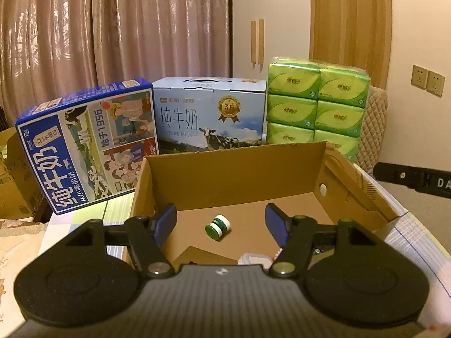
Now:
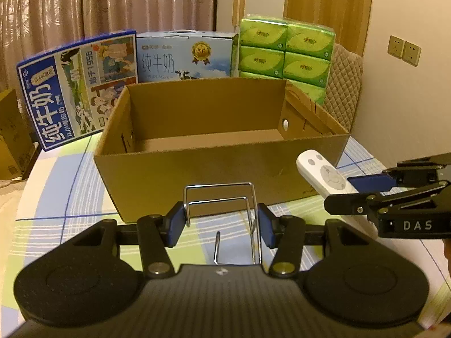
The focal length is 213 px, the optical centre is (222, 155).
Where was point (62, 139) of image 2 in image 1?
[75, 203]
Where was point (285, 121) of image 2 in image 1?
[323, 185]
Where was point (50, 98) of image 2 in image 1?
[57, 162]
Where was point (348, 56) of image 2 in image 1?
[373, 93]
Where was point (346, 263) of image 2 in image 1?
on the gripper
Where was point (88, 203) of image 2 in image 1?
hidden
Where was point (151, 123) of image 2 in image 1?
[176, 196]
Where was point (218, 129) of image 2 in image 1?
[251, 199]
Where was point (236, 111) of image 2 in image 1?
[271, 180]
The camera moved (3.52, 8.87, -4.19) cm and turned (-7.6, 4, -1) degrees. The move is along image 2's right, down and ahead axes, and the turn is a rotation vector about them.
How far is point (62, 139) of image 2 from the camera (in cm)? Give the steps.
Match in image 1: (75, 203)
Lens distortion: too large to triangulate
Estimated depth: about 39.9 cm
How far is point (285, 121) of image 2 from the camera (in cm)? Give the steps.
Match in image 1: (323, 185)
Lens distortion: too large to triangulate
Estimated depth: about 45.4 cm
